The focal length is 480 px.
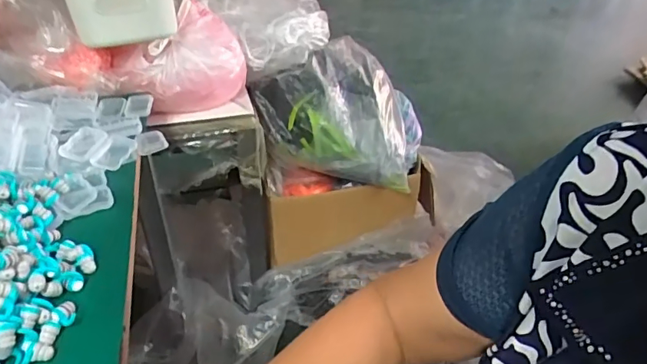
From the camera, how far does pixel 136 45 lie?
820mm

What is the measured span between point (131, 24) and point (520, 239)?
2.382 ft

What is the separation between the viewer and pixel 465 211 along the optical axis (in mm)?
1386

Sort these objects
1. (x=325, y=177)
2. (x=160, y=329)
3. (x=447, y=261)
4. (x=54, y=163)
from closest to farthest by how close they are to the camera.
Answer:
(x=447, y=261) → (x=54, y=163) → (x=160, y=329) → (x=325, y=177)

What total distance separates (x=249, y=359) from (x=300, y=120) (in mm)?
488

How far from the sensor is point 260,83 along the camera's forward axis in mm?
1020

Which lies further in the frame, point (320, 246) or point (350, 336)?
point (320, 246)

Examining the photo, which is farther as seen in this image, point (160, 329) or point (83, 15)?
point (160, 329)

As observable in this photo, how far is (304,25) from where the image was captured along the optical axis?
0.999m

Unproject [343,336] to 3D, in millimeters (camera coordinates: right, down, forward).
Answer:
(15, 116, 361)

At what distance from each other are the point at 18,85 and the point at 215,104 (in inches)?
12.20

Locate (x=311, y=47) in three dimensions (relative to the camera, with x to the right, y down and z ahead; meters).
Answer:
(-0.026, -0.289, 1.031)

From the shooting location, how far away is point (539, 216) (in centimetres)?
26.9

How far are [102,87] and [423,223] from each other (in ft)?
2.501

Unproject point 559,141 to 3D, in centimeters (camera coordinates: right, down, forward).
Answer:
(126.9, -21.7, 258.5)

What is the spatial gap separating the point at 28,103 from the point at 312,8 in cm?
71.1

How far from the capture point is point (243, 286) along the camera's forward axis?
1157mm

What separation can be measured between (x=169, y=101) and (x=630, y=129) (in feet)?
2.405

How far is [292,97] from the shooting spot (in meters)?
0.982

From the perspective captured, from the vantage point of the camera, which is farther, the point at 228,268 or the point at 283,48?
the point at 228,268

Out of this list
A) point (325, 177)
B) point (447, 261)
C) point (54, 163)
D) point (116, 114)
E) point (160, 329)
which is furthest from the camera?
point (325, 177)

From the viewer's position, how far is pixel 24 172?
557 millimetres

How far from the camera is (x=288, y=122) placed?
3.279 ft
